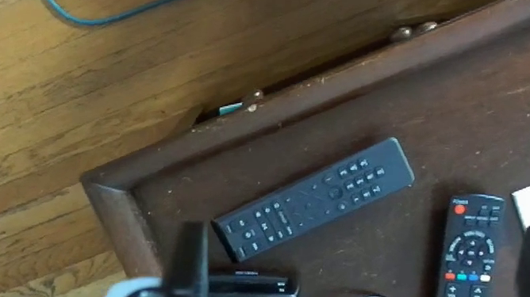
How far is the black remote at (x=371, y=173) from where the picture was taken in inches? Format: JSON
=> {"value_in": 19.7}
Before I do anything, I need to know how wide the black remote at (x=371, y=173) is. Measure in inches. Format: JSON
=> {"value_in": 1.8}
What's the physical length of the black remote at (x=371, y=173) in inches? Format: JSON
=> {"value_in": 6.9}
